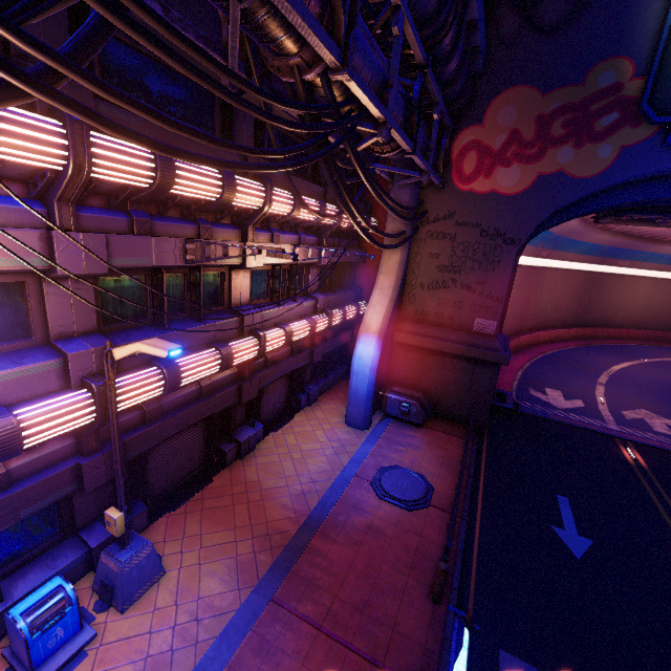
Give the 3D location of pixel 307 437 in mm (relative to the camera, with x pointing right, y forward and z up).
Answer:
(-1164, 14055, -4282)

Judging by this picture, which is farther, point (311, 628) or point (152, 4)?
point (311, 628)

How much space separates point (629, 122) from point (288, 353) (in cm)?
1541

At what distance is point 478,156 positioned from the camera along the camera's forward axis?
14305 millimetres

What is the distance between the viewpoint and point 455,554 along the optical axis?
9.34 m

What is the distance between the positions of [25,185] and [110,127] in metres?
4.22

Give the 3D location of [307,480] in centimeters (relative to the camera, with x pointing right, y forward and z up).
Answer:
(-96, 1157, -501)

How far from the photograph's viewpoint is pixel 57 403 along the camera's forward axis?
6.14 m

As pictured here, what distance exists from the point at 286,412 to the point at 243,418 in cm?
326

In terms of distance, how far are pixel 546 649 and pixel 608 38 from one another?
1871cm

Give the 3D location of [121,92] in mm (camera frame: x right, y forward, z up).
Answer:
(-2109, 3301, 2388)

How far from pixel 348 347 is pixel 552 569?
14125mm

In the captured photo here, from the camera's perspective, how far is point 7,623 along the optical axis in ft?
19.5

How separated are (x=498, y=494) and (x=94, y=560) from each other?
12.3 metres

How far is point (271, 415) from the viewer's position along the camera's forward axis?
1491cm

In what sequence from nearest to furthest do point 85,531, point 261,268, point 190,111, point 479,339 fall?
point 85,531
point 190,111
point 261,268
point 479,339

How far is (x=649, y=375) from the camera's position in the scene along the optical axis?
91.7ft

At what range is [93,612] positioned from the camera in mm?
7082

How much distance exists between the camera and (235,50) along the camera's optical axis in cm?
490

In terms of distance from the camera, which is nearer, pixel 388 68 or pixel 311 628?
pixel 311 628

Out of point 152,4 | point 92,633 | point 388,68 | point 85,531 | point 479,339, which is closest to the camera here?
point 152,4

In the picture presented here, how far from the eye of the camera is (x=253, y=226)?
10523 millimetres
